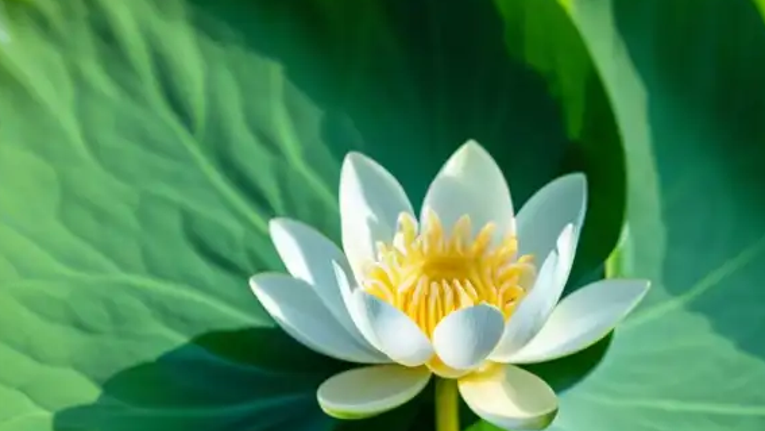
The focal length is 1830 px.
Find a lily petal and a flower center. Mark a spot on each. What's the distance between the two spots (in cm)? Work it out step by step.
Lily petal: pixel (582, 319), depth ≈ 41.9 cm
Flower center: pixel (447, 270), depth ≈ 43.0 cm
Difference across the image ≈ 3.3 cm
Depth difference = 43.0 − 41.9 = 1.1 cm
Straight-line distance = √(difference across the image² + depth difference²) = √(3.3² + 1.1²) = 3.5 cm
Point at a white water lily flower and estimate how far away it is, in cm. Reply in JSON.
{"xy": [441, 291], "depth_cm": 42.2}
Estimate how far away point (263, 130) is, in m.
0.470
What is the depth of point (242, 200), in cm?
46.2
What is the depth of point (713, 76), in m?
0.466
